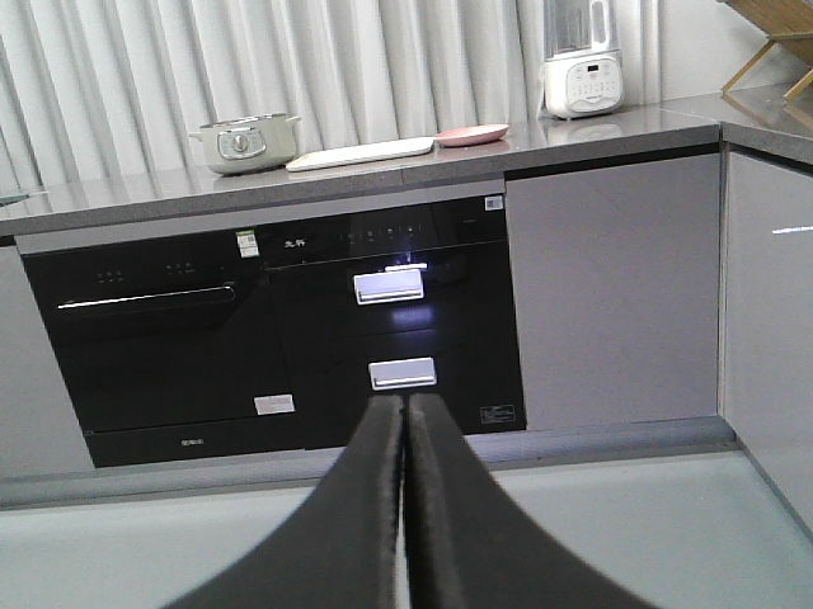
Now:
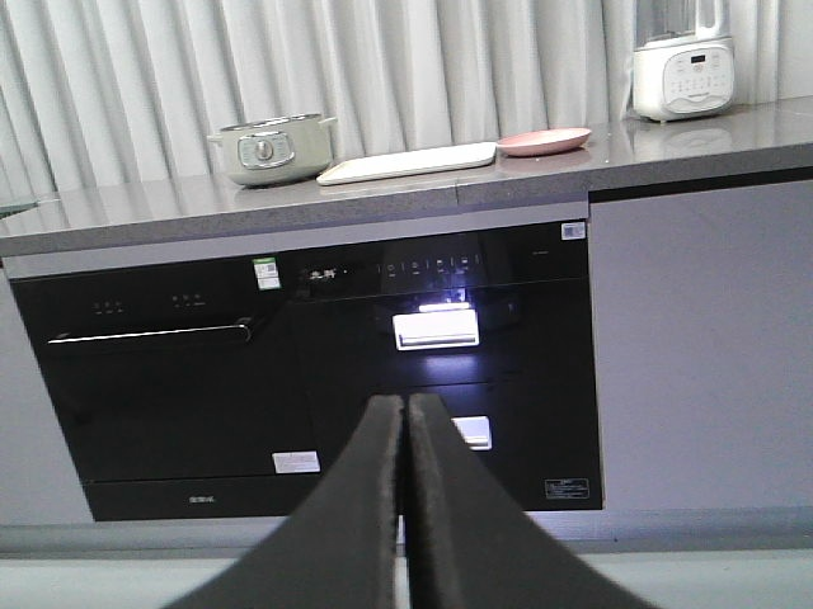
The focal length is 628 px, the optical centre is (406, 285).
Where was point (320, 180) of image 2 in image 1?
[289, 168]
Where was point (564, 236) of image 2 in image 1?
[487, 207]
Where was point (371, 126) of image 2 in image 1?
[328, 125]
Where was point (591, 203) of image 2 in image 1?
[506, 181]
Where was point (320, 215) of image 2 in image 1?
[292, 193]
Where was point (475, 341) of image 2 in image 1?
[420, 295]
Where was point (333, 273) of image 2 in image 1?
[303, 242]
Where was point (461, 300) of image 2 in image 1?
[408, 261]
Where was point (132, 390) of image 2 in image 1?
[131, 348]
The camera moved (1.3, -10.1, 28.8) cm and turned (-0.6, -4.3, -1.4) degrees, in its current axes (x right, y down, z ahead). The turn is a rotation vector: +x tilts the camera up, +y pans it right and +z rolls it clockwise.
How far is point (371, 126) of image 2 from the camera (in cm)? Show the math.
Same point in image 1: (328, 125)
Lens distortion: small
Corrected for the turn = (328, 125) rotated by (0.6, 4.3, 1.4) degrees = (379, 118)
Shift in x = 379 - 371 = 8 px, too small to triangulate
Depth ≈ 176.0 cm
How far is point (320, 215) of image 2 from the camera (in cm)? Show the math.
Same point in image 1: (292, 193)
Lens distortion: small
Corrected for the turn = (292, 193) rotated by (0.6, 4.3, 1.4) degrees = (342, 185)
Shift in y = 185 - 215 = -30 px
Pixels from centre = 185 - 285 = -100 px
Depth = (focal length · move down - pixels from centre · move ahead) / shift = (628 · (-10.1) - (-100) · 28.8) / (-30) = (-6342.8 - (-2880)) / (-30) = -3462.8 / (-30) = 115.4 cm
